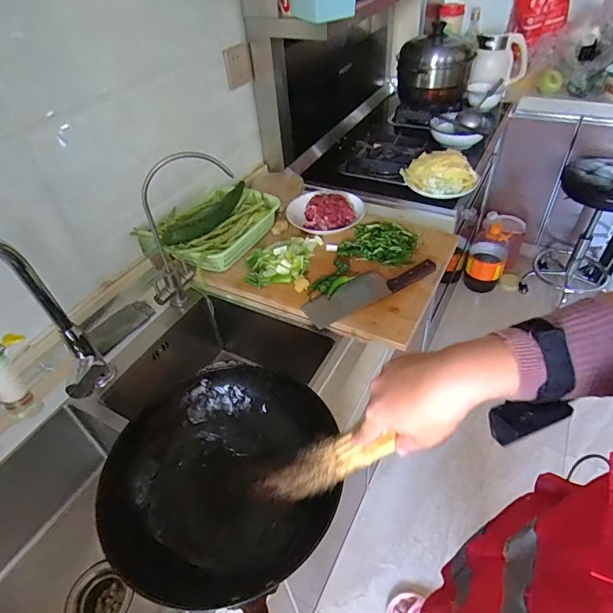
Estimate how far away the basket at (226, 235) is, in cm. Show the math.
Edge pixels: (166, 248), (279, 202)
Actual size ~ 29.7 cm
Size in the image = sqrt((279 - 166)**2 + (248 - 202)**2) = 122 px
Focal length ~ 420 px
Depth = focal length * actual size / size in the image = 420 * 29.7 / 122 = 102.2 cm
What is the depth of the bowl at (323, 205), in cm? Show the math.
Edge pixels: (285, 212), (365, 212)
Actual size ~ 20.4 cm
Size in the image = 365 - 285 = 80 px
Depth = focal length * actual size / size in the image = 420 * 20.4 / 80 = 107.1 cm
